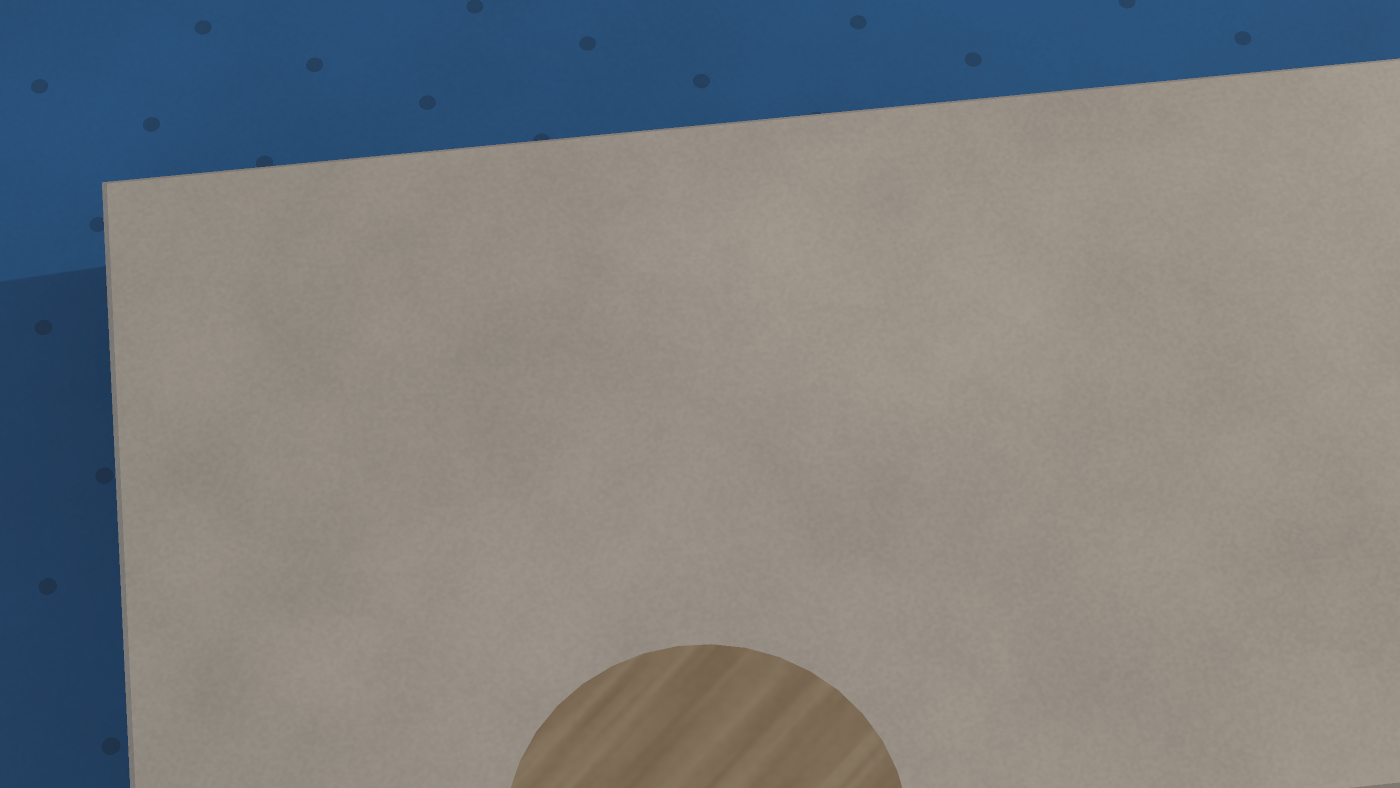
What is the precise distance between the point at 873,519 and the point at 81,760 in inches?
4.67

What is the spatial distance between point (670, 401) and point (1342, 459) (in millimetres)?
96

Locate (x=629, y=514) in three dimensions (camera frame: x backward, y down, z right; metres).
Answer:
(-0.504, 0.017, -0.010)

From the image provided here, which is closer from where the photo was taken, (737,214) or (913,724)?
(913,724)

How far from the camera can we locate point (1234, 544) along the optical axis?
1.650 ft

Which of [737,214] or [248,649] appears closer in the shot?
[248,649]

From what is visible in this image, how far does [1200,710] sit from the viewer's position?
0.492m

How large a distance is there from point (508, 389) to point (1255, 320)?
0.356ft

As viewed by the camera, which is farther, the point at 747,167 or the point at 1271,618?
the point at 747,167

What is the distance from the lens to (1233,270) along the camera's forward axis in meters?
0.523

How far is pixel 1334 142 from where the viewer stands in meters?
0.533

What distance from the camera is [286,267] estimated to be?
0.522 metres

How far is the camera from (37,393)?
54.1 centimetres

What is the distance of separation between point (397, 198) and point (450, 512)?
0.052 metres

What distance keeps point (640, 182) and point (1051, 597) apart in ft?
0.290

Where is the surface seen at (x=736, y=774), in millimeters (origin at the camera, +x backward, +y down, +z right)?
(-267, 28, 3)

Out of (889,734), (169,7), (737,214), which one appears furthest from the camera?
(169,7)

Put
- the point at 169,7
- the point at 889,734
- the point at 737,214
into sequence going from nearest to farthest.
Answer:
the point at 889,734 < the point at 737,214 < the point at 169,7

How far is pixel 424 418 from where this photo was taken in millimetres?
511

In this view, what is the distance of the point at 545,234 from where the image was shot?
52.5 centimetres

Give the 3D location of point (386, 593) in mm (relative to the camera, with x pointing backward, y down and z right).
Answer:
(-499, 28, -44)

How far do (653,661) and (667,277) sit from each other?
0.831ft

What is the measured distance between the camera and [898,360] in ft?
1.693
